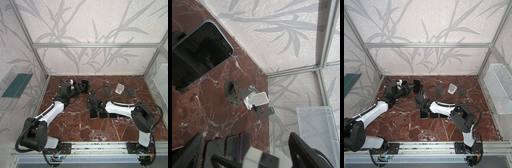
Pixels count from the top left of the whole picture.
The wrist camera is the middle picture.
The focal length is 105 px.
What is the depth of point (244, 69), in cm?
53.2
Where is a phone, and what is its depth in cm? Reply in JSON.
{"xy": [191, 53], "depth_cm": 18.2}
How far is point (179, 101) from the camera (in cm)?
24.3
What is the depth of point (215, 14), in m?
0.417
